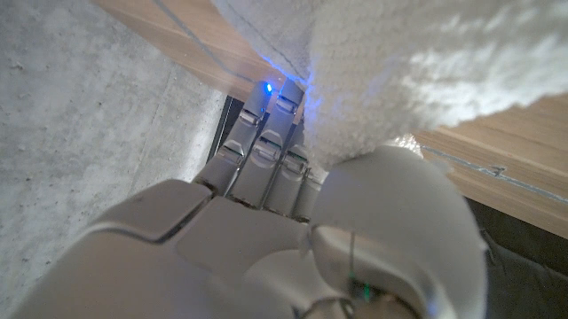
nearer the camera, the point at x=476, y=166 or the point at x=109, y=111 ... the point at x=476, y=166
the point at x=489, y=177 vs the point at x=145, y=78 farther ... the point at x=145, y=78
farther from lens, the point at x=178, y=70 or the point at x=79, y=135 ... the point at x=178, y=70
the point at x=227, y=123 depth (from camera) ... 68.2 centimeters
